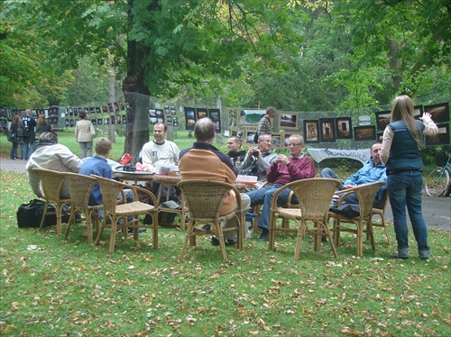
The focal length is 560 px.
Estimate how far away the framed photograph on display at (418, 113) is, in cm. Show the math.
Opposite edges: (418, 105), (418, 119)
Real span ~ 31.3 cm
Span in pixels = 119 - 105 = 14 px
Depth = focal length * real span / span in pixels = 560 * 31.3 / 14 = 1252.0 cm
